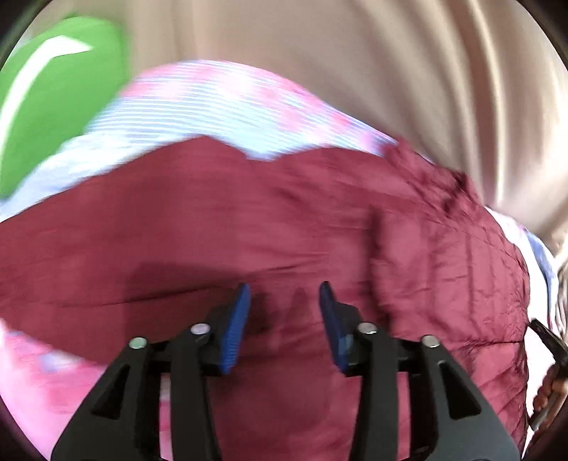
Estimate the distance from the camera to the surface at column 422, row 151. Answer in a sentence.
The distance from the camera to the surface at column 422, row 151 is 29.8 cm.
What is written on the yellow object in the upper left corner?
The object there is green, not yellow.
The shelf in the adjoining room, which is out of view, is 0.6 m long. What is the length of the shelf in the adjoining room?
The shelf in the adjoining room is 0.6 m long.
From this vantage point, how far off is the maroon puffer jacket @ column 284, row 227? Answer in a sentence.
The picture puts the maroon puffer jacket @ column 284, row 227 at a depth of 17.0 cm.
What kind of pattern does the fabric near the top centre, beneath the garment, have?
The fabric has a multicoloured pattern in pale pink, blue and white.
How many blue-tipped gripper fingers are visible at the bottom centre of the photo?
Two blue-tipped gripper fingers are visible.
